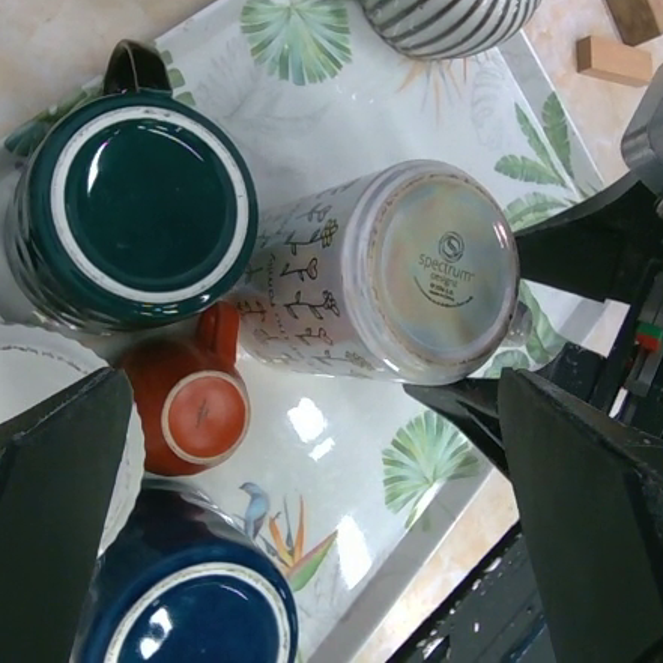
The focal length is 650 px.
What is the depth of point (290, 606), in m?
0.25
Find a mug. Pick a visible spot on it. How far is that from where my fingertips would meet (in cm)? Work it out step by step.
Where the fingertips would meet: pixel (311, 386), depth: about 14.9 cm
Mug: pixel (134, 200), depth: about 22.3 cm
Forward = object depth - fingertip depth = 22.3 - 14.9 = 7.4 cm
Right of the fingertips: about -6.1 cm
Down from the fingertips: about -5.4 cm
Distance = sqrt(forward^2 + right^2 + down^2) = sqrt(7.4^2 + (-6.1)^2 + (-5.4)^2) = 11.0 cm
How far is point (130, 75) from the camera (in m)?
0.25
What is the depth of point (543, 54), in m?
0.47
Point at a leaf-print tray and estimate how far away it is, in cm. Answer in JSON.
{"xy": [329, 107], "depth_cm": 36.5}
